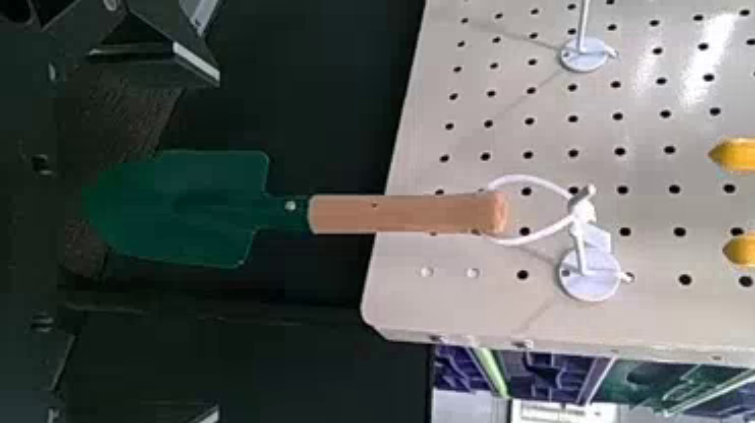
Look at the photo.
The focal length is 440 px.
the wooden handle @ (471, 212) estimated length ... 3.5 inches.
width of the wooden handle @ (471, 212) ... 0.6 inches.
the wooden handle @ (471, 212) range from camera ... 7.2 inches.
